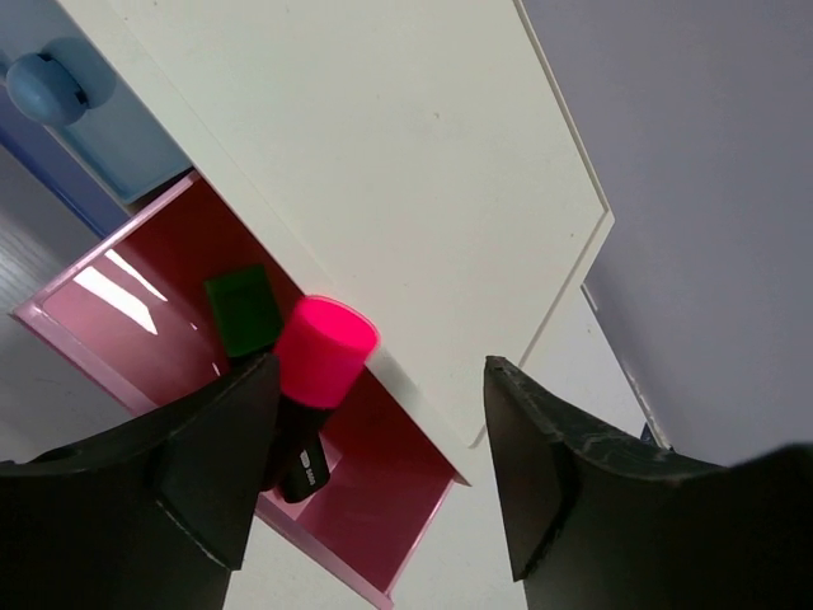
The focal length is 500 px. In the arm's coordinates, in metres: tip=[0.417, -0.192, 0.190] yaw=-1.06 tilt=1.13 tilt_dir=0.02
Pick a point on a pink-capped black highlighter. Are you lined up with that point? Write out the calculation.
Pink-capped black highlighter: pixel (318, 375)
Going straight down, the gripper lands at: (373, 365)
Offset right in the image ≈ -0.015 m
Offset up in the image ≈ -0.003 m
Image right, in the arm's axes = (cos(yaw), sin(yaw)) = (cos(-1.06), sin(-1.06)) = (0.489, -0.872)
Image up, in the arm's axes = (-sin(yaw), cos(yaw)) = (0.872, 0.489)
Move = offset right × image right + offset up × image up = -0.015 × (0.489, -0.872) + (-0.003) × (0.872, 0.489) = (-0.010, 0.012) m
New position = tip + move = (0.417, -0.192) + (-0.010, 0.012) = (0.407, -0.180) m
Distance to move = √((-0.010)² + 0.012²) = 0.016 m
Lined up (within 0.02 m)? 0.016 < 0.02, so yes
